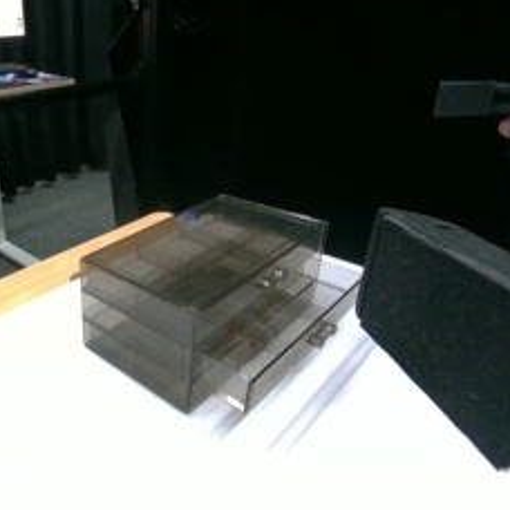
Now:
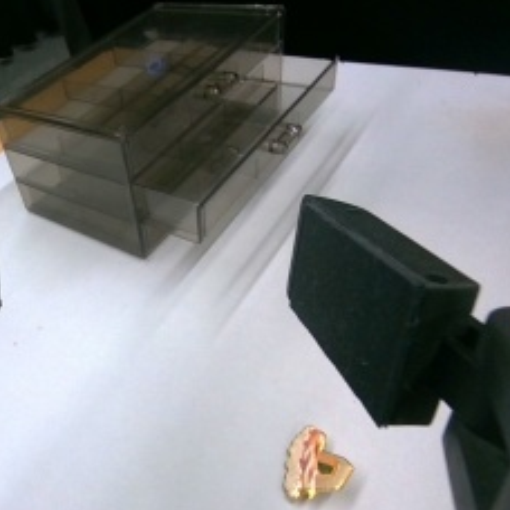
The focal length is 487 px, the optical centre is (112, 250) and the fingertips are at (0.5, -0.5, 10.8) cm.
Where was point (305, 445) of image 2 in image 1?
out of view
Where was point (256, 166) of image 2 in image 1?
[296, 354]
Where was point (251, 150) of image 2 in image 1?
[295, 341]
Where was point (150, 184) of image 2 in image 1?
[206, 350]
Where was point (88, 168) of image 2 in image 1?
[156, 326]
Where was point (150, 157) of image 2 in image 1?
[211, 328]
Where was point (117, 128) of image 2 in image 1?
[191, 302]
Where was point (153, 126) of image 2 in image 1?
[219, 305]
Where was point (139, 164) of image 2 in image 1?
[202, 333]
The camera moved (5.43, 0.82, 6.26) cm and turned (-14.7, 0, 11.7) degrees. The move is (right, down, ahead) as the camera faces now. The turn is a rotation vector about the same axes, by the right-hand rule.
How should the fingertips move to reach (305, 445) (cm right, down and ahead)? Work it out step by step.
Match in image 1: out of view, so can't triangulate
Estimated depth ≈ 24.2 cm
Right of the camera ≈ 9.7 cm
Down from the camera ≈ 9.8 cm
Offset = (right, down, depth) − fingertips = (9.7, 9.8, 24.2) − (0.5, -0.5, 10.8) = (9.2, 10.3, 13.4) cm
Would the fingertips close on that exact spot? no
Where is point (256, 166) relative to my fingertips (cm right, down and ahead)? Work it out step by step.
Match in image 1: (296, 354)
Lens distortion: small
Corrected for the turn = (296, 354) rotated by (14.7, 0, -11.7) degrees = (298, 190)
Parallax in x = 298 − 256 = 42 px
Pixels from centre = 298 − 112 = 186 px
Depth = (focal length × move right − pixels from centre × move ahead) ÷ parallax = (487 × 5.43 − 186 × 6.26) ÷ 42 = (2644.41 − 1164.36) ÷ 42 = 1480.05 ÷ 42 = 35.2 cm
Right of the camera = (x − centre x) × depth ÷ focal length = (256 − 112) × 35.2 ÷ 487 = 10.4 cm
Down from the camera = (y − centre y) × depth ÷ focal length = (166 − 250) × 35.2 ÷ 487 = -6.1 cm
Offset = (right, down, depth) − fingertips = (10.4, -6.1, 35.2) − (0.5, -0.5, 10.8) = (9.9, -5.6, 24.4) cm
Would the fingertips close on that exact spot? no
